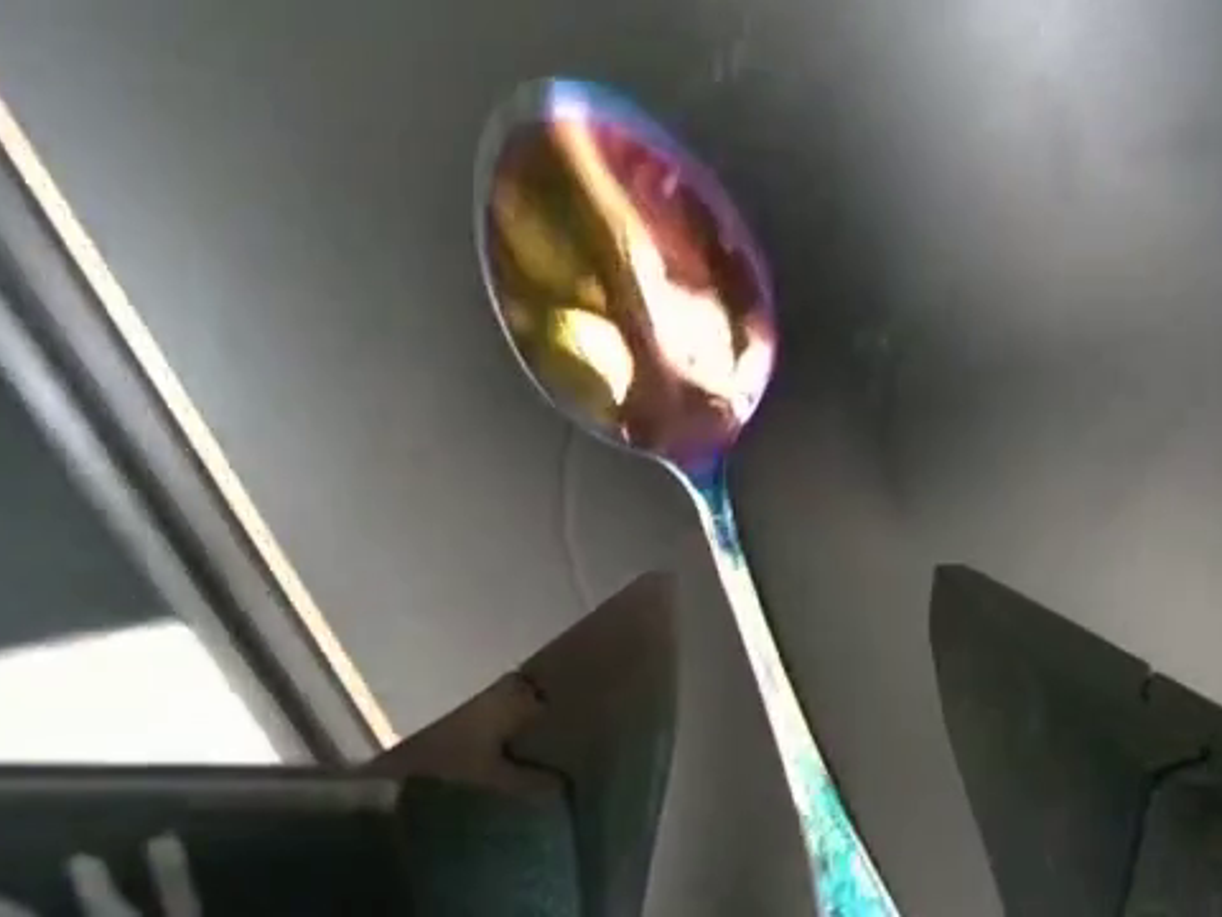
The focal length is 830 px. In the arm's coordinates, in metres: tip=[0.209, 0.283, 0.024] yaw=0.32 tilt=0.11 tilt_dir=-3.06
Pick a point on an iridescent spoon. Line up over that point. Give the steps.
Iridescent spoon: at (625, 268)
Where the gripper would land: (813, 510)
Gap right in the image ≈ -0.028 m
Gap up in the image ≈ 0.040 m
Image right, in the arm's axes = (cos(yaw), sin(yaw)) = (cos(0.32), sin(0.32)) = (0.949, 0.315)
Image up, in the arm's axes = (-sin(yaw), cos(yaw)) = (-0.315, 0.949)
Move = gap right × image right + gap up × image up = -0.028 × (0.949, 0.315) + 0.040 × (-0.315, 0.949) = (-0.039, 0.029) m
Goal = tip + move = (0.209, 0.283) + (-0.039, 0.029) = (0.170, 0.312) m
Length of the move = √((-0.039)² + 0.029²) = 0.049 m
Lined up before moving (within 0.02 m)? 0.049 ≥ 0.02, so no
